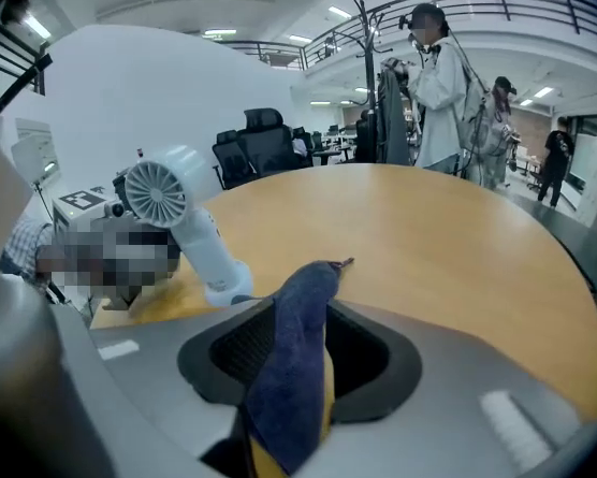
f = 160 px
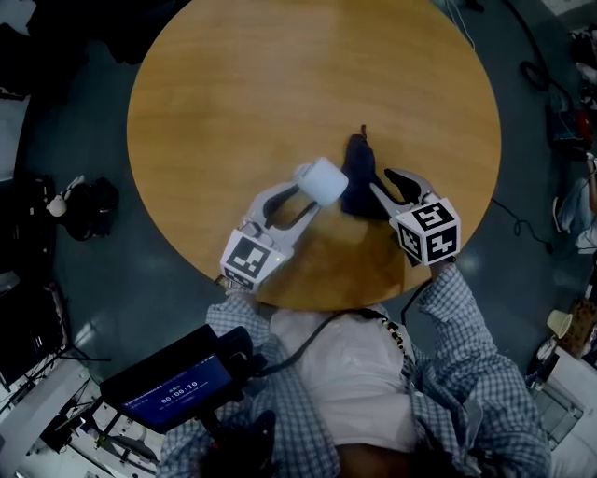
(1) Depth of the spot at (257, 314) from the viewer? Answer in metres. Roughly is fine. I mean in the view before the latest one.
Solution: approx. 0.09 m
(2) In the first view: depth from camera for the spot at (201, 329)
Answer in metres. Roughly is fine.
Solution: approx. 0.06 m
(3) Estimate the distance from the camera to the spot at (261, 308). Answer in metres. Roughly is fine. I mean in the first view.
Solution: approx. 0.10 m
